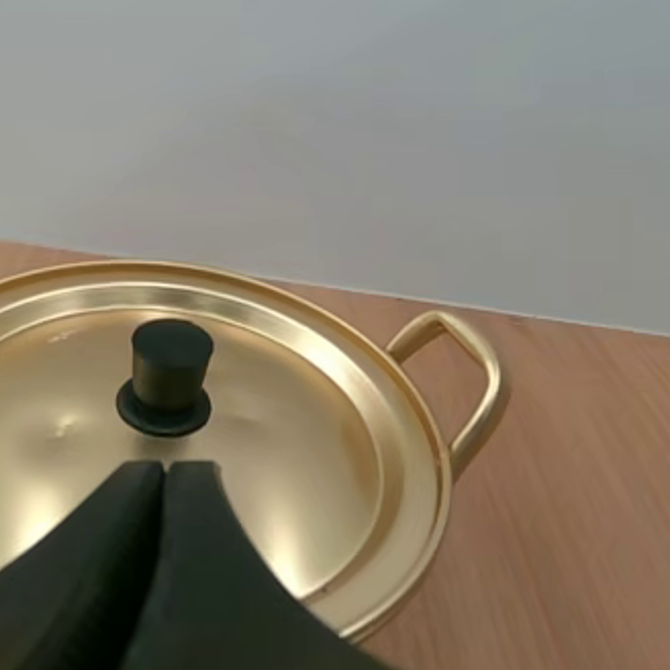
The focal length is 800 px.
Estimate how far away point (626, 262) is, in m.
0.445
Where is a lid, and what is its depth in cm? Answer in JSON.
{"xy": [39, 385], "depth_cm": 23.8}
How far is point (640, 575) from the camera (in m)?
0.307
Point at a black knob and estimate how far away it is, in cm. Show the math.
Position in the image: (162, 401)
Endpoints: (162, 436), (166, 319)
Size in the image = √((166 − 162)² + (436 − 319)²) = 117 px
Real size ≈ 3.2 cm
Depth = focal length × real size / size in the image = 800 × 3.2 / 117 = 21.9 cm
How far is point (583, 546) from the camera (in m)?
0.315
